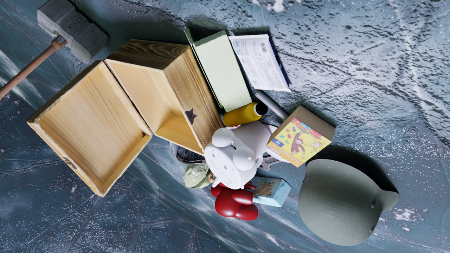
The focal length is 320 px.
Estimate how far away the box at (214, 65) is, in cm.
68.8
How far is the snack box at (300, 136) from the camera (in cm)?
69.5
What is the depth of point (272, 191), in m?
1.030
